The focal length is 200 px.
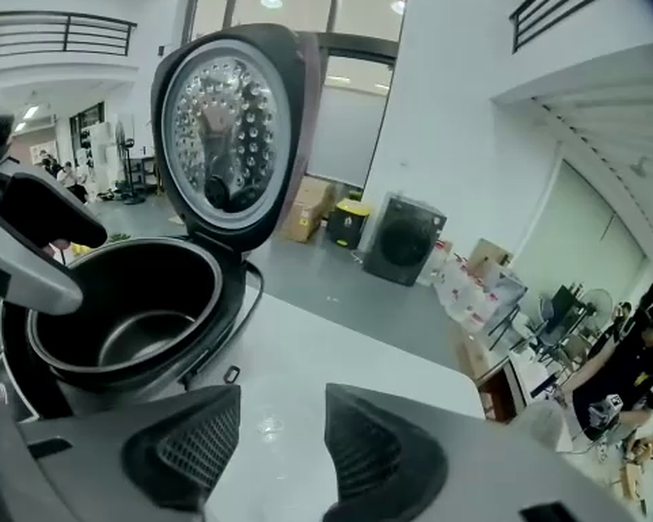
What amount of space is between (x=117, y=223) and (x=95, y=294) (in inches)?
124.42

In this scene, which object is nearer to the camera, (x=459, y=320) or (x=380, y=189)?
(x=459, y=320)

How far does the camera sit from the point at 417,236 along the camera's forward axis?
6.784ft

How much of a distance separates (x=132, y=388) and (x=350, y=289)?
1.962m

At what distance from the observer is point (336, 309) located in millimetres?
1704

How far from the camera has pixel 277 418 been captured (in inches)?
10.05

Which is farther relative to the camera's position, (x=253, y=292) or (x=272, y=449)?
(x=253, y=292)

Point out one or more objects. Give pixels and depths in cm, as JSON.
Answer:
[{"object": "pot", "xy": [118, 328], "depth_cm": 21.3}]

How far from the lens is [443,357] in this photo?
1553 millimetres

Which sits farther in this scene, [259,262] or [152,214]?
[152,214]

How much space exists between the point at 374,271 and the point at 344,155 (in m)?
1.714

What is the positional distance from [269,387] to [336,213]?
2.511m

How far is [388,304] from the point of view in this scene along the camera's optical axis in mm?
1963

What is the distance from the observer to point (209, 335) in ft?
0.542

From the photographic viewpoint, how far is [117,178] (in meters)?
2.716

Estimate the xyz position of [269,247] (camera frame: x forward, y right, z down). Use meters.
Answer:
(2.299, -0.649, -0.165)

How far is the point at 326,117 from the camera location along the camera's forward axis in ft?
8.694

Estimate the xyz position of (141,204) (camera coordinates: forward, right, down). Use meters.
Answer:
(2.592, -3.052, -1.079)
